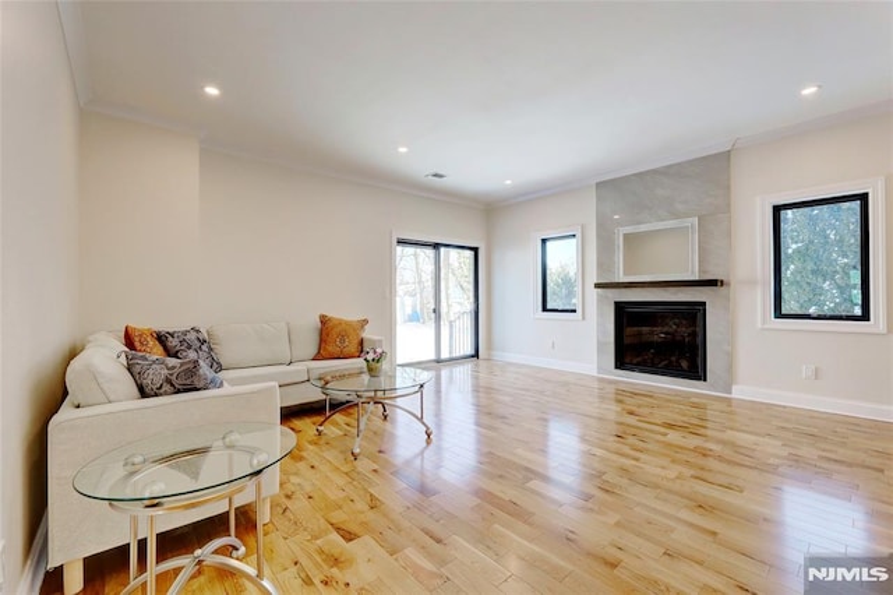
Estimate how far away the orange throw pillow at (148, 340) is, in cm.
296.9
